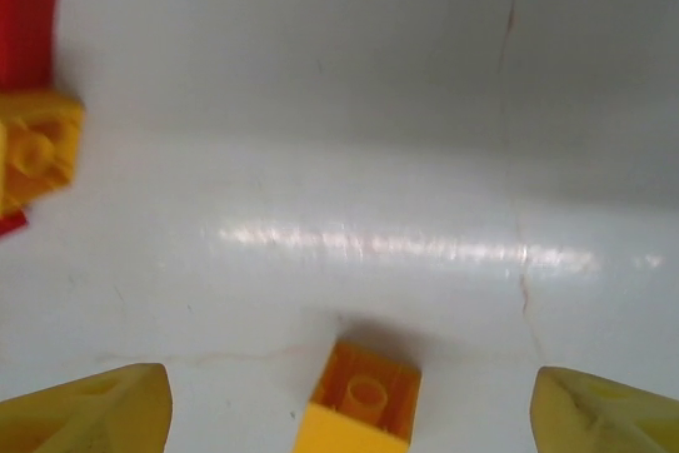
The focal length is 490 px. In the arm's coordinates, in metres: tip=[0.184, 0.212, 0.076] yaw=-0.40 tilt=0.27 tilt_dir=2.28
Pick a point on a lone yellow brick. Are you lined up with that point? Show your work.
Lone yellow brick: pixel (357, 421)
Where the gripper would land: (401, 255)
Offset right in the image ≈ -0.007 m
Offset up in the image ≈ -0.040 m
Image right, in the arm's axes = (cos(yaw), sin(yaw)) = (cos(-0.40), sin(-0.40)) = (0.921, -0.389)
Image up, in the arm's axes = (-sin(yaw), cos(yaw)) = (0.389, 0.921)
Move = offset right × image right + offset up × image up = -0.007 × (0.921, -0.389) + (-0.040) × (0.389, 0.921) = (-0.022, -0.034) m
Goal = tip + move = (0.184, 0.212) + (-0.022, -0.034) = (0.162, 0.178) m
Length of the move = √((-0.022)² + (-0.034)²) = 0.040 m
Lined up (within 0.02 m)? 0.040 ≥ 0.02, so no
